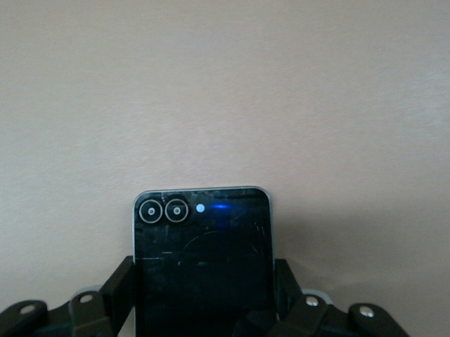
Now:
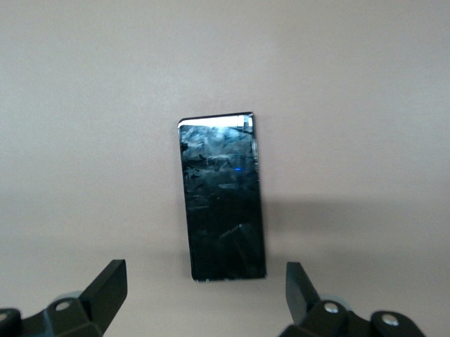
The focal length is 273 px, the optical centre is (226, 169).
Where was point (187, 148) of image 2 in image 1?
moved
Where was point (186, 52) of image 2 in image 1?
[141, 39]
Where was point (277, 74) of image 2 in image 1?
[285, 38]
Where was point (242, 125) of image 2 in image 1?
moved
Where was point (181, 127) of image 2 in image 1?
moved
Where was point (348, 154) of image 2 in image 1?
[432, 132]
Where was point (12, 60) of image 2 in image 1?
out of view
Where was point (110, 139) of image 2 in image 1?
[45, 196]
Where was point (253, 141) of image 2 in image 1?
moved
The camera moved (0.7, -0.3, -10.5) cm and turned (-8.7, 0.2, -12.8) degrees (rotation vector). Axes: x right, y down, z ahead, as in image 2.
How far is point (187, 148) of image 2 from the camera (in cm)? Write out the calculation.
Match in image 1: it moved, so can't triangulate
Depth ≈ 25.1 cm
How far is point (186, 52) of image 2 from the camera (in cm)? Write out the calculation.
Match in image 1: (141, 39)
Lens distortion: small
With the camera's turn undone = (141, 39) rotated by (8.7, -0.2, 12.8) degrees = (171, -34)
Parallax in y = -34 - 52 = -86 px
Pixels from centre = -34 - 169 = -203 px
Depth = (focal length * move down - pixels from centre * move ahead) / parallax = (273 * (-0.3) - (-203) * (-10.5)) / (-86) = (-81.9 - 2131.5) / (-86) = -2213.4 / (-86) = 25.7 cm
